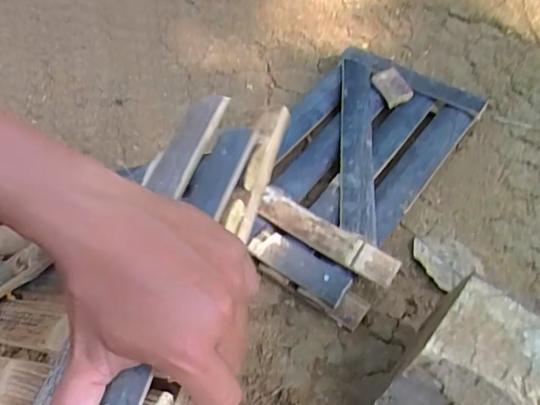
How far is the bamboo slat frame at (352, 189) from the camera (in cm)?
55.3
